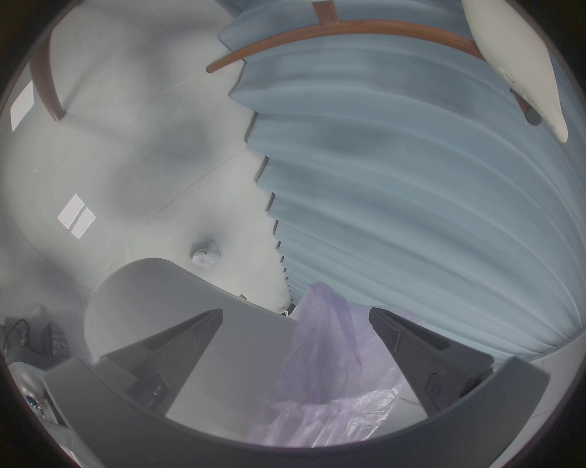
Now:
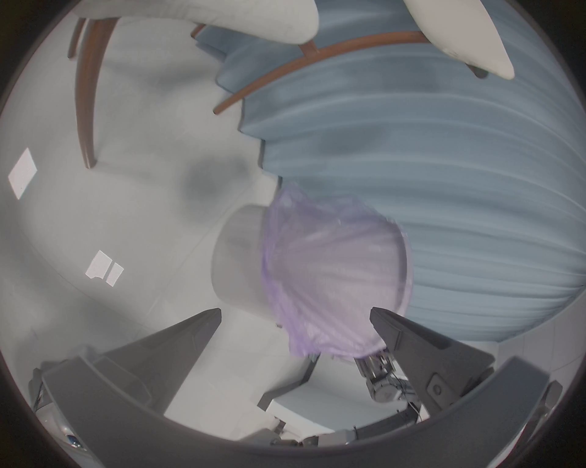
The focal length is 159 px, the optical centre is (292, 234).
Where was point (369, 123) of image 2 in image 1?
[380, 125]
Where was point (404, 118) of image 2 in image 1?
[422, 132]
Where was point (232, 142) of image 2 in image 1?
[221, 108]
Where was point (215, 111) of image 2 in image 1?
[208, 69]
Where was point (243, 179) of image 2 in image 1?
[224, 151]
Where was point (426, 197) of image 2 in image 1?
[417, 225]
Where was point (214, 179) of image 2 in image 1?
[189, 146]
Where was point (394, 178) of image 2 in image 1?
[389, 193]
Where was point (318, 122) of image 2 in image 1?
[322, 108]
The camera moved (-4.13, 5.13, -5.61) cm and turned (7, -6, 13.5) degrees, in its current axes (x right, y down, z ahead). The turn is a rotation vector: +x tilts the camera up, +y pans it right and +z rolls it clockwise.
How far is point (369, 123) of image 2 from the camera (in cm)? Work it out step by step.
In image 1: (380, 125)
Lens distortion: too large to triangulate
Depth ≈ 39.1 cm
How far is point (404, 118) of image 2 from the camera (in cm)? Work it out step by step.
In image 1: (422, 132)
Lens distortion: too large to triangulate
Depth ≈ 32.8 cm
